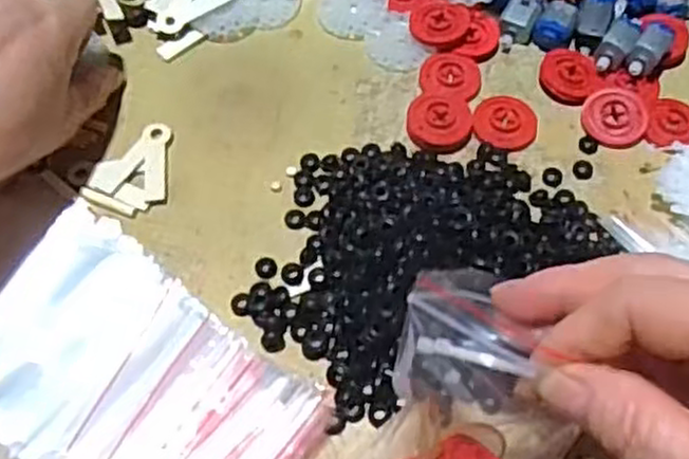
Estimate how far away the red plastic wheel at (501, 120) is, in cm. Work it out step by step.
Endpoints: (472, 123), (538, 123)
True size ≈ 3.4 cm
Apparent size = 538 - 472 = 66 px
Focal length ≈ 790 px
Distance from the camera = focal length × true size / apparent size = 790 × 3.4 / 66 = 40.7 cm
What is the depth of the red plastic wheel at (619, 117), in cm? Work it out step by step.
Endpoints: (580, 117), (649, 117)
True size ≈ 3.5 cm
Apparent size = 649 - 580 = 69 px
Distance from the camera = focal length × true size / apparent size = 790 × 3.5 / 69 = 40.1 cm
